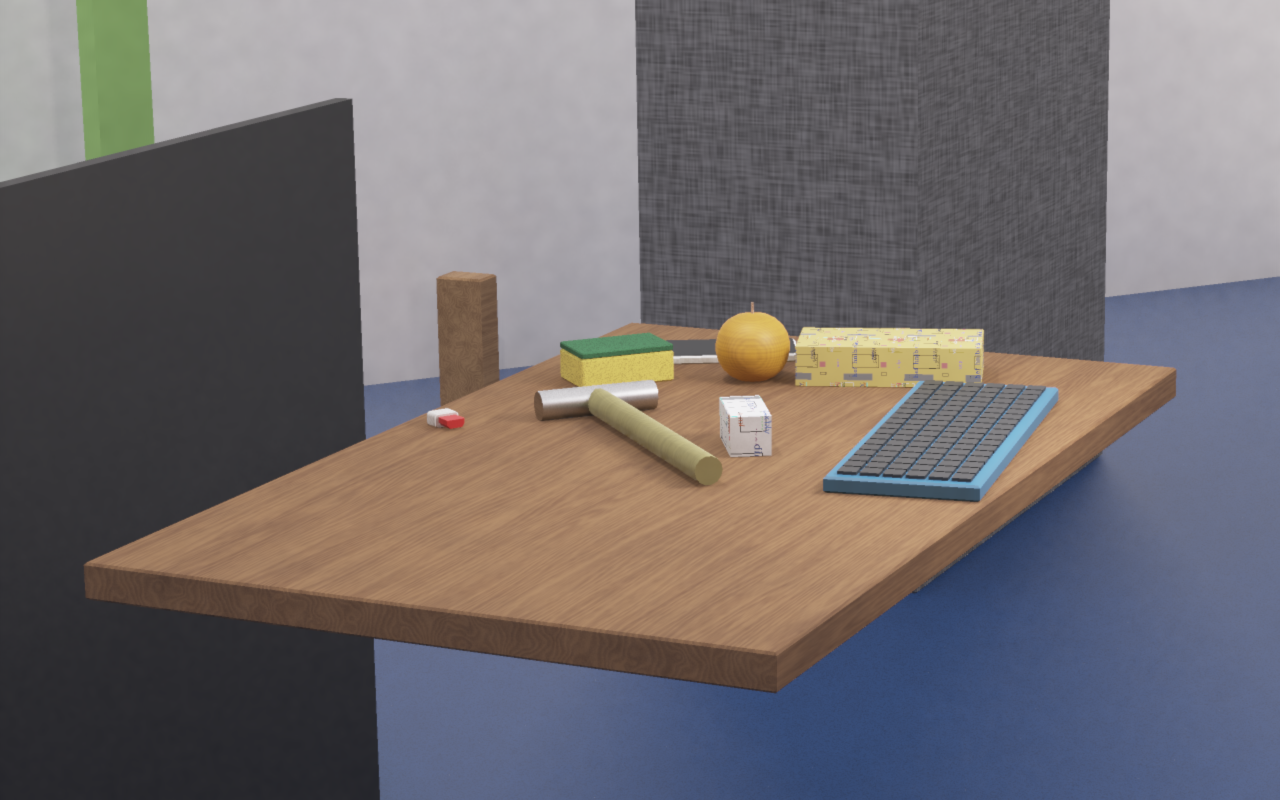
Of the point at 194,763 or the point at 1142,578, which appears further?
the point at 1142,578

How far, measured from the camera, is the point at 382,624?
229.1 centimetres

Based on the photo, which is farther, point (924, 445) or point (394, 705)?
point (394, 705)

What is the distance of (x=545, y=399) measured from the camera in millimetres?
2808

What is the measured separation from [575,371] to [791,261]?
153.6cm

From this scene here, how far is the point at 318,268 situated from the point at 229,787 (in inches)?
21.59

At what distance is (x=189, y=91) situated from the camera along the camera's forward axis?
556.9 centimetres

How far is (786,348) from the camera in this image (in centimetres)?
293.9

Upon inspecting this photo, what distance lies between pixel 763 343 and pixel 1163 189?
12.246 ft

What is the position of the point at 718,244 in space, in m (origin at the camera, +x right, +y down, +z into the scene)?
(0.112, -0.223, 4.491)

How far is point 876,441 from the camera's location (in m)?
2.655

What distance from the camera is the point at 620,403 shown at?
277.0cm

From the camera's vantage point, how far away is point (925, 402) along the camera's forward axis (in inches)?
110.33

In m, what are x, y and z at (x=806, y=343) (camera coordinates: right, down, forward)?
(0.156, -0.053, 2.934)

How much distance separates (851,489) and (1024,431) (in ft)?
0.725

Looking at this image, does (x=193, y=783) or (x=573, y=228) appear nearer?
(x=193, y=783)

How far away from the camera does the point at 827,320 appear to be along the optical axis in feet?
14.571
